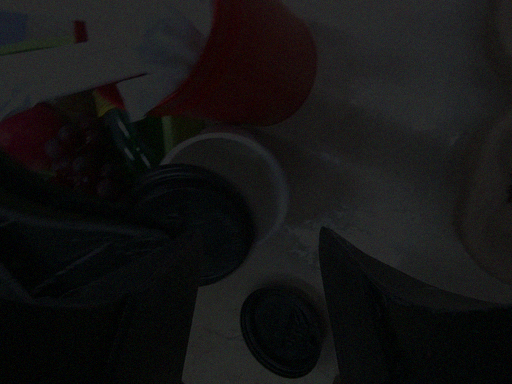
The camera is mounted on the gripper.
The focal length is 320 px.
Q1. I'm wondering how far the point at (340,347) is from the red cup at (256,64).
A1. The Euclidean distance from the red cup at (256,64) to the point at (340,347) measures 15 cm.

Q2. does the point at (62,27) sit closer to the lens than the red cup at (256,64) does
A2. no

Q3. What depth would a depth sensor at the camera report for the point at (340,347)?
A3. The distance from the camera to the point at (340,347) is 11 cm.

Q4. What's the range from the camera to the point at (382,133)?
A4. The point at (382,133) is at a depth of 26 cm.

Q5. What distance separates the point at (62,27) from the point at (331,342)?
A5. Measured point to point, the point at (62,27) and the point at (331,342) are 52 cm apart.

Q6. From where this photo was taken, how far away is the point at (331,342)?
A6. The distance between the lens and the point at (331,342) is 31 cm.

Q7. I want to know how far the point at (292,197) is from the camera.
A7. The depth at the point at (292,197) is 30 cm.

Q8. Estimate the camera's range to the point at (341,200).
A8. The distance from the camera to the point at (341,200) is 28 cm.

